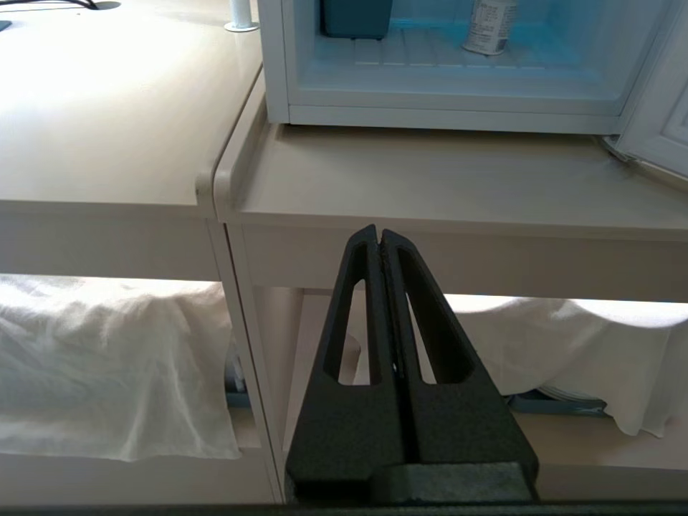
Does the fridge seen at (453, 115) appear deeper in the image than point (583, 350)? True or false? False.
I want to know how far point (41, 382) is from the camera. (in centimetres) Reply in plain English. Point (41, 382) lies at roughly 75.5cm from the camera.
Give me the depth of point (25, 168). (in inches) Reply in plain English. From the lens, point (25, 168) is about 17.6in away.
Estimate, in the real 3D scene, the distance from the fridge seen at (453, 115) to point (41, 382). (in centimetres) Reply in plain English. A straight line from the fridge seen at (453, 115) to point (41, 382) would be 75.0cm long.
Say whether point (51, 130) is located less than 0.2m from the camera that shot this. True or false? False.
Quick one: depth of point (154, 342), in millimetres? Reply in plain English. Along the camera's viewing axis, point (154, 342) is 710mm out.
